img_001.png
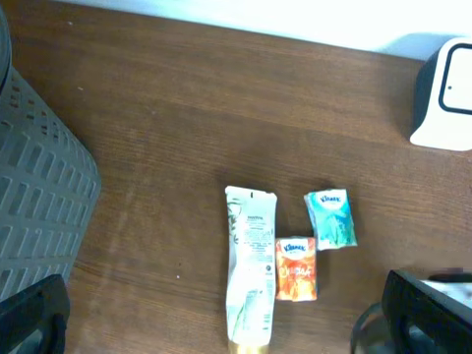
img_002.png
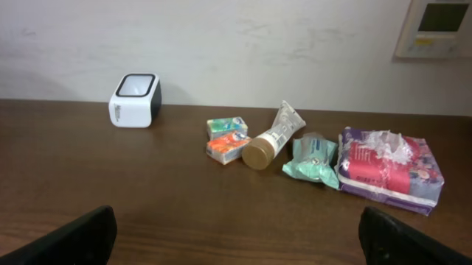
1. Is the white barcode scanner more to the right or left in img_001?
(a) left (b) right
(b) right
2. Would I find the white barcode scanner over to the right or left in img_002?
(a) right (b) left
(b) left
